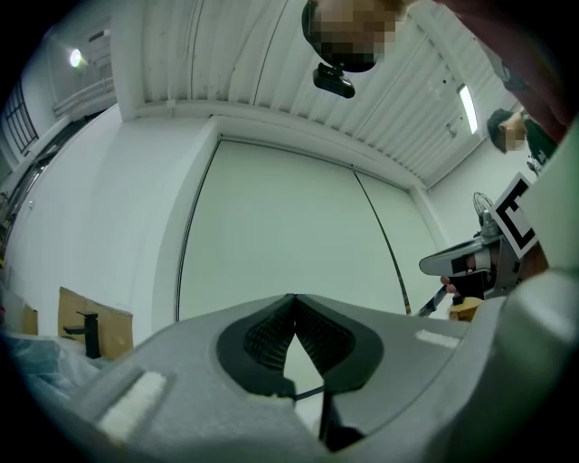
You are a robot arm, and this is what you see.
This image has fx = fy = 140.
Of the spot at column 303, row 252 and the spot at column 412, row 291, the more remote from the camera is the spot at column 412, row 291.
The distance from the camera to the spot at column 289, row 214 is 1013 millimetres.
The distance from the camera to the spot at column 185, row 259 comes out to 640 millimetres.
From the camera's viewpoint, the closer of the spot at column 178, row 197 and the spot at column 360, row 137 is the spot at column 178, row 197.
